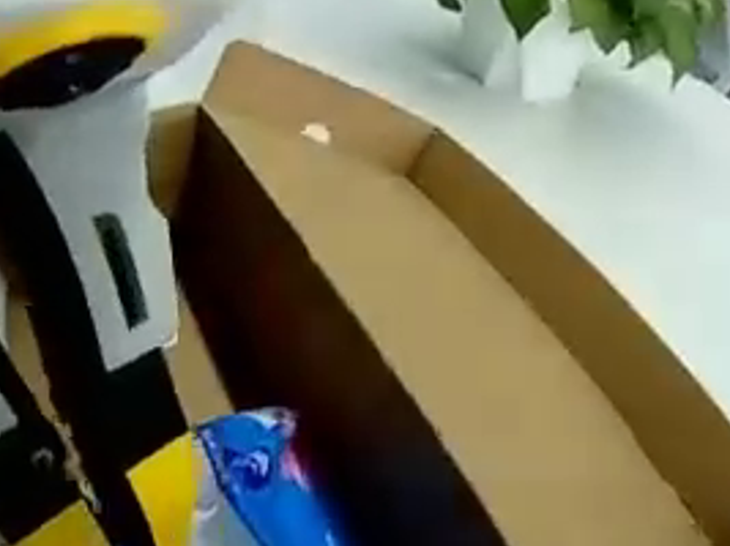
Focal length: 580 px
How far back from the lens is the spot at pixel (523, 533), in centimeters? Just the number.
13
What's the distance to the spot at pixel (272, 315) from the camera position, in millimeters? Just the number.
222
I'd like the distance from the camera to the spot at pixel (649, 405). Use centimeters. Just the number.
24
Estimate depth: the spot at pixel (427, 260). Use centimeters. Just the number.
26
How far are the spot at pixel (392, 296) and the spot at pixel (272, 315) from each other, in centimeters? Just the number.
5
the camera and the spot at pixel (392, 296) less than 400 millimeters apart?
Yes
